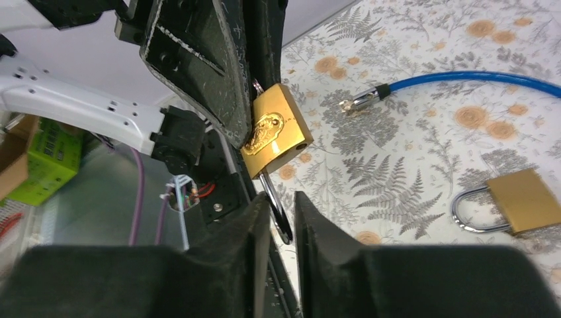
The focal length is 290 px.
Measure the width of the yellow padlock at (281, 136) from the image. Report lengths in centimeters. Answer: 2.8cm
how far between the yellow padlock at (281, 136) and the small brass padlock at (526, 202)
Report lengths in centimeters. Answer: 33.6cm
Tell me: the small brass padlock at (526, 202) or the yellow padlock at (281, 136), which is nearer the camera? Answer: The yellow padlock
